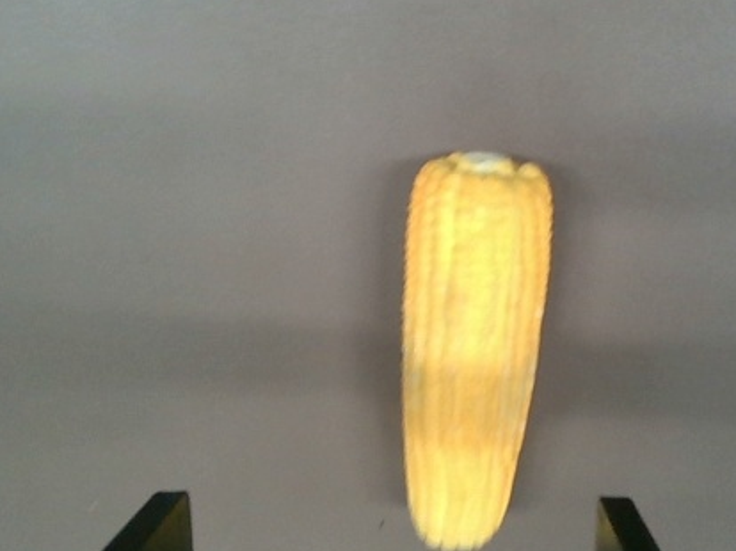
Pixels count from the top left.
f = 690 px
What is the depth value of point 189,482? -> In this image, the depth of point 189,482 is roughly 32.2 cm.
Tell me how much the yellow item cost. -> Can't tell its price from a photo.
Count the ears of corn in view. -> There is one ear of corn.
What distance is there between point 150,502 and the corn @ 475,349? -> The distance of point 150,502 from the corn @ 475,349 is about 11.9 cm.
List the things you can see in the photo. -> A yellow ear of corn lies on a plain grey surface, with two dark gripper tips at the bottom edge.
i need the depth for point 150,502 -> Point 150,502 has a depth from the camera of 14.7 cm.
